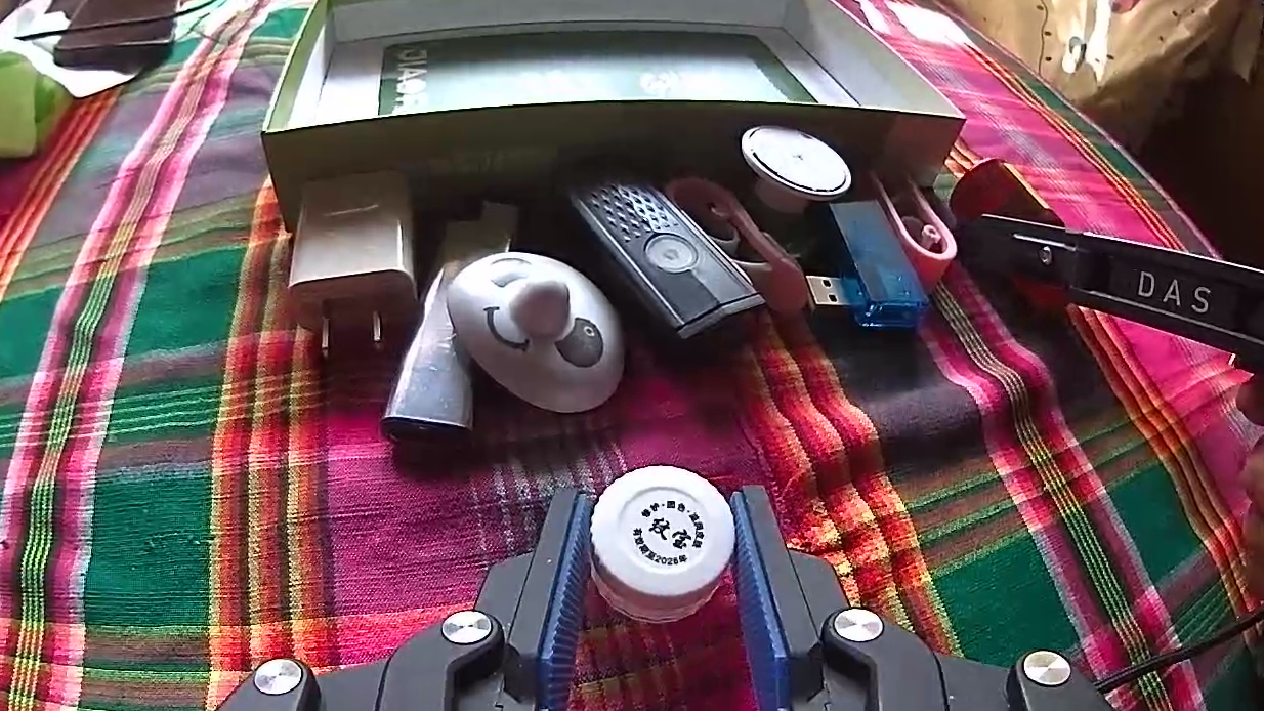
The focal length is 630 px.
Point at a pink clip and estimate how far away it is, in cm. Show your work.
Location: (714, 209)
Edges: (685, 177), (803, 307)
Span in the image = sqrt((803 - 685)^2 + (307 - 177)^2) = 176 px
Actual span: about 5.2 cm
Depth = focal length * actual span / span in the image = 630 * 5.2 / 176 = 18.6 cm
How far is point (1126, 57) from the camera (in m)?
0.487
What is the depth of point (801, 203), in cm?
17.9
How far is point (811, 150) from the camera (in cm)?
18.2
